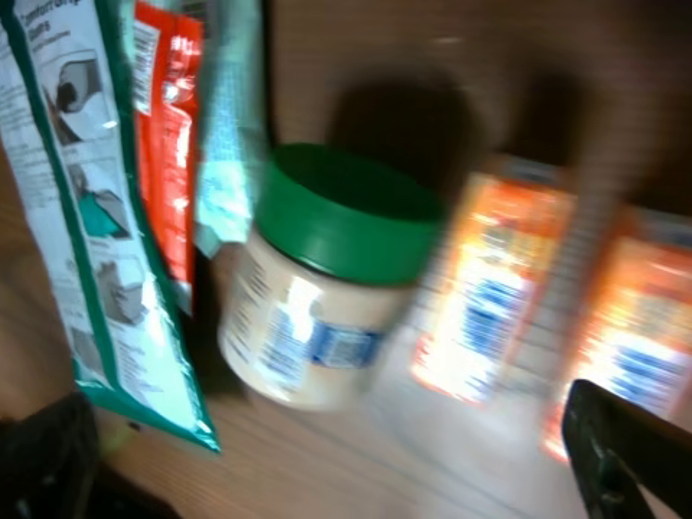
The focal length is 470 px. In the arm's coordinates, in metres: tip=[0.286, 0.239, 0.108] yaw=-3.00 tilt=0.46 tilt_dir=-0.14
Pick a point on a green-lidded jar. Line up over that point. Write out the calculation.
Green-lidded jar: at (348, 218)
Where the gripper would land: (415, 300)
Gap right in the picture ≈ -0.016 m
Gap up in the picture ≈ 0.032 m
Picture right, in the arm's axes = (cos(yaw), sin(yaw)) = (cos(-3.00), sin(-3.00)) = (-0.990, -0.141)
Picture up, in the arm's axes = (-sin(yaw), cos(yaw)) = (0.141, -0.990)
Move = gap right × picture right + gap up × picture up = -0.016 × (-0.990, -0.141) + 0.032 × (0.141, -0.990) = (0.020, -0.029) m
New position = tip + move = (0.286, 0.239) + (0.020, -0.029) = (0.306, 0.210) m
Distance to move = √(0.020² + (-0.029)²) = 0.035 m
Lined up before moving (within 0.02 m)? 0.035 ≥ 0.02, so no
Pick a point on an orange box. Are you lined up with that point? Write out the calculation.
Orange box: at (518, 203)
Where the gripper would land: (415, 300)
Gap right in the picture ≈ 0.030 m
Gap up in the picture ≈ 0.037 m
Picture right, in the arm's axes = (cos(yaw), sin(yaw)) = (cos(-3.00), sin(-3.00)) = (-0.990, -0.141)
Picture up, in the arm's axes = (-sin(yaw), cos(yaw)) = (0.141, -0.990)
Move = gap right × picture right + gap up × picture up = 0.030 × (-0.990, -0.141) + 0.037 × (0.141, -0.990) = (-0.024, -0.041) m
New position = tip + move = (0.286, 0.239) + (-0.024, -0.041) = (0.262, 0.198) m
Distance to move = √((-0.024)² + (-0.041)²) = 0.048 m
Lined up (within 0.02 m)? 0.048 ≥ 0.02, so no
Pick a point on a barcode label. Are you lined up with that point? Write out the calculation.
Barcode label: at (146, 35)
Where the gripper would land: (415, 300)
Gap right in the picture ≈ -0.106 m
Gap up in the picture ≈ 0.089 m
Picture right, in the arm's axes = (cos(yaw), sin(yaw)) = (cos(-3.00), sin(-3.00)) = (-0.990, -0.141)
Picture up, in the arm's axes = (-sin(yaw), cos(yaw)) = (0.141, -0.990)
Move = gap right × picture right + gap up × picture up = -0.106 × (-0.990, -0.141) + 0.089 × (0.141, -0.990) = (0.117, -0.073) m
New position = tip + move = (0.286, 0.239) + (0.117, -0.073) = (0.403, 0.166) m
Distance to move = √(0.117² + (-0.073)²) = 0.138 m
Lined up (within 0.02 m)? 0.138 ≥ 0.02, so no
